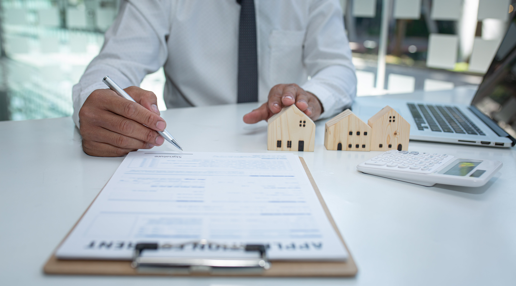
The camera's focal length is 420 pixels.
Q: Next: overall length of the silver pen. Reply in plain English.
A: 0.133 m or so.
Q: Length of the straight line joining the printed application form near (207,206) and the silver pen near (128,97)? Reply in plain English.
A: About 0.227 m apart.
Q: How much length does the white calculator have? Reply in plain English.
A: Approximately 0.158 m.
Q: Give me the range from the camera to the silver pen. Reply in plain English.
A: Roughly 0.535 m from the viewpoint.
